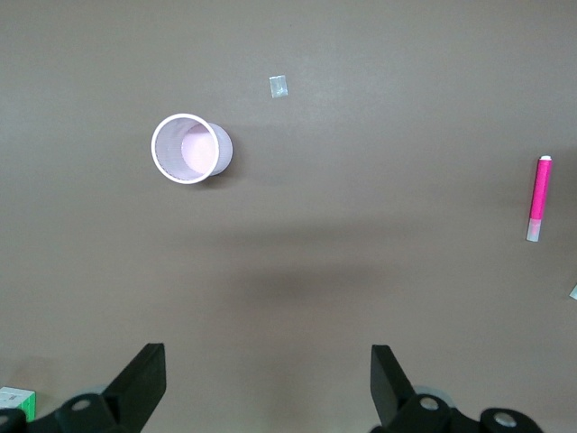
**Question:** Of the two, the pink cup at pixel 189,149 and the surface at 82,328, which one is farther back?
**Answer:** I'd go with the surface at 82,328.

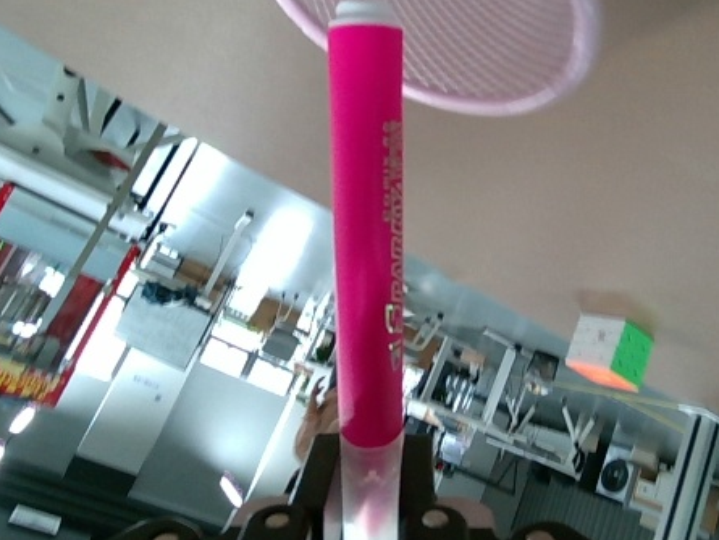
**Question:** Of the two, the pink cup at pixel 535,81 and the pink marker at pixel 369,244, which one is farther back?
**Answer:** I'd go with the pink cup.

